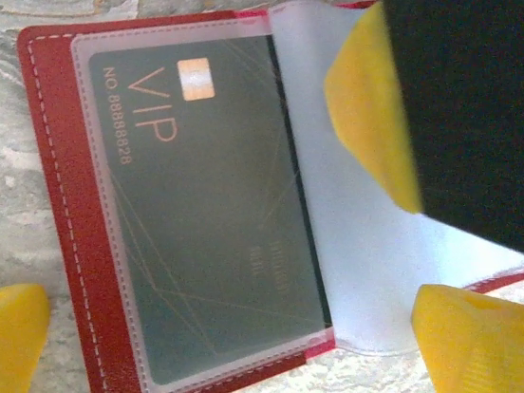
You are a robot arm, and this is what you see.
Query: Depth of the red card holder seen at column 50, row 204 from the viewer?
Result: 9.8 centimetres or so.
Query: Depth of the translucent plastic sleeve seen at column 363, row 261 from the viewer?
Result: 10.9 centimetres or so.
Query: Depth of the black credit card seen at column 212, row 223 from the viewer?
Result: 9.9 centimetres or so.
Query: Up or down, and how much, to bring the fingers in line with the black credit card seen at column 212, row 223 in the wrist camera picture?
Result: Jog 1.5 centimetres up.
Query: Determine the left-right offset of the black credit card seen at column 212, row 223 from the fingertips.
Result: Looks like 0.5 centimetres to the left.
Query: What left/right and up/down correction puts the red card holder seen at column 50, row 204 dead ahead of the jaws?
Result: The move is 4.7 centimetres to the left and 2.0 centimetres up.
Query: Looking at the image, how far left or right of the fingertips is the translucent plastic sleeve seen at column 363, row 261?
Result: Probably 3.9 centimetres to the right.
